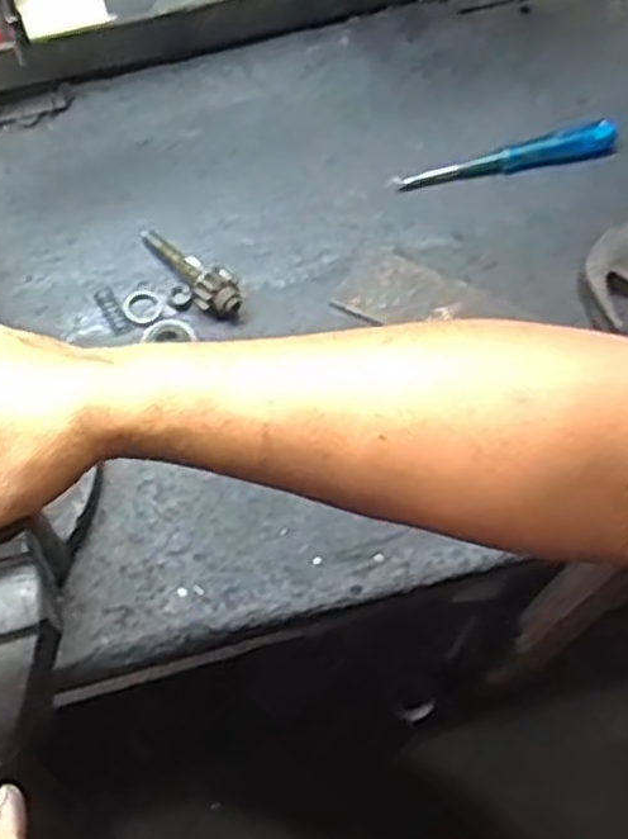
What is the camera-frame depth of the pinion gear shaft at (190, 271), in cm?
80.9
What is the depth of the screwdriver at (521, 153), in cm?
82.8
